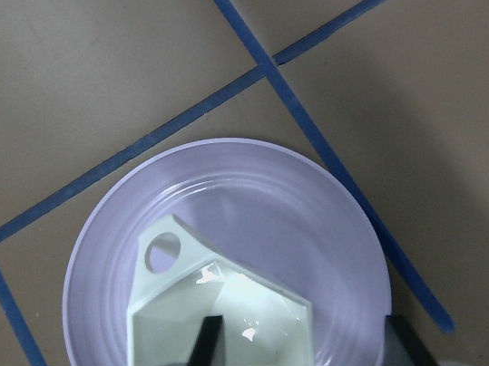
Q: How far left/right, up/down and in/out from the fingertips is the plate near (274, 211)?
A: 1.3 cm to the left, 2.5 cm up and 12.4 cm forward.
